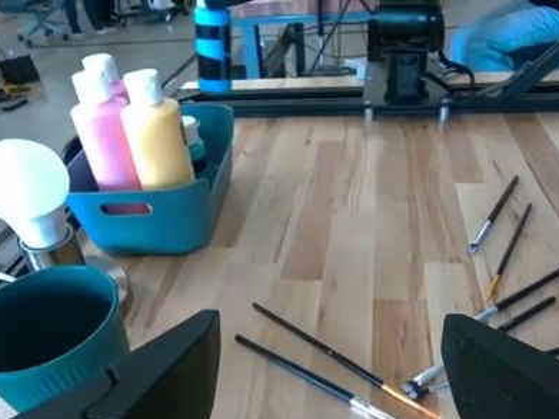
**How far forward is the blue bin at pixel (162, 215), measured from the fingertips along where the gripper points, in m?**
Approx. 0.305 m.

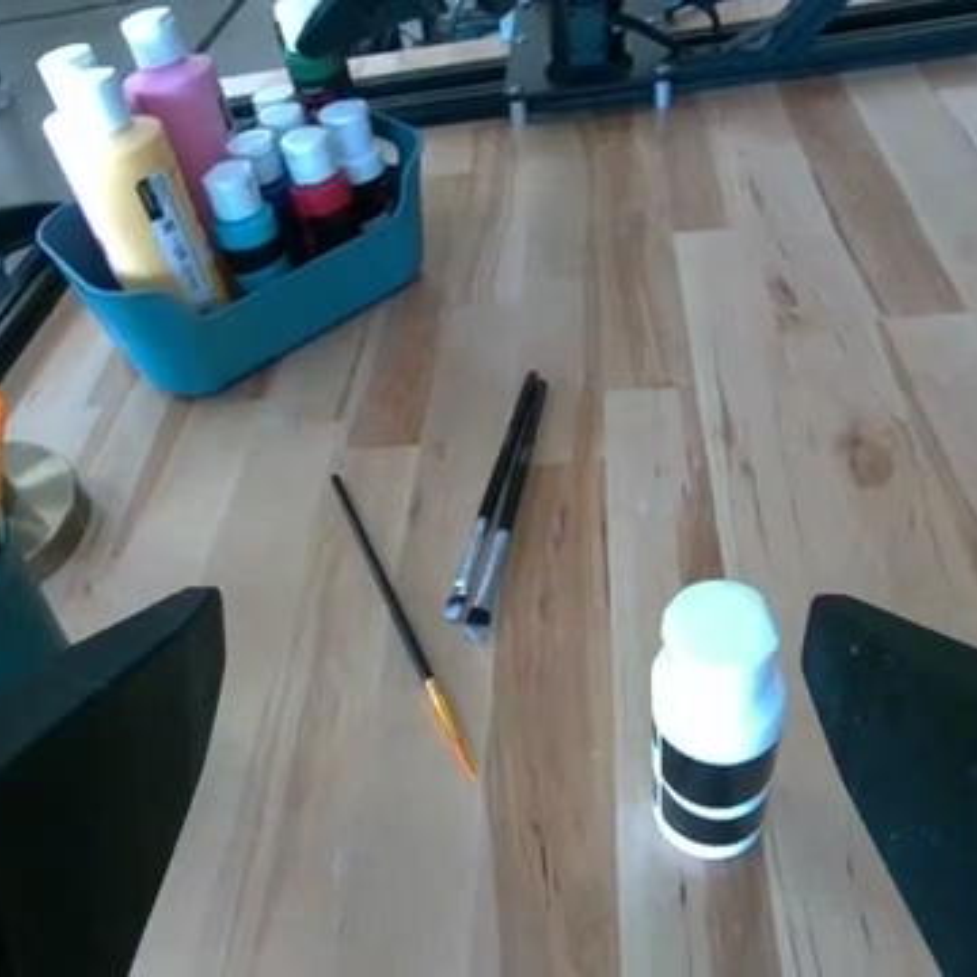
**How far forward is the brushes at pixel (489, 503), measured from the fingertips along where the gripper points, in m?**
Approx. 0.265 m.

